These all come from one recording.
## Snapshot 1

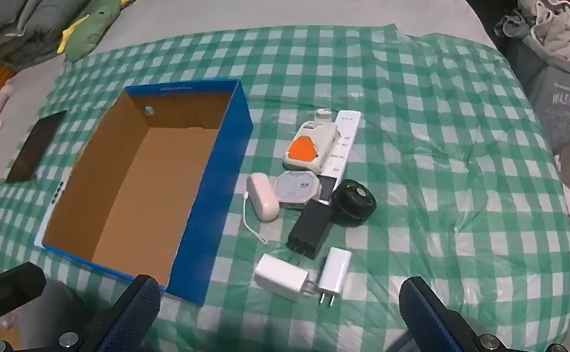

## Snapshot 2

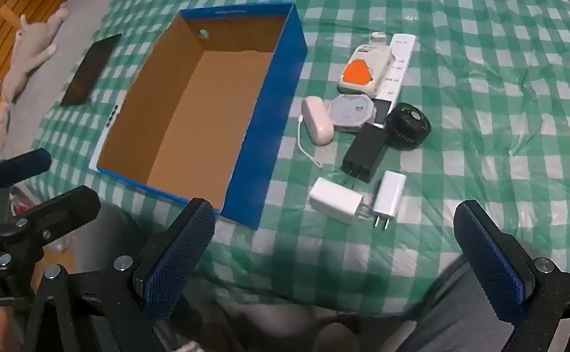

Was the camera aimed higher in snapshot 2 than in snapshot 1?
no
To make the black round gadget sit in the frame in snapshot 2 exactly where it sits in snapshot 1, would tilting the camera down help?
no
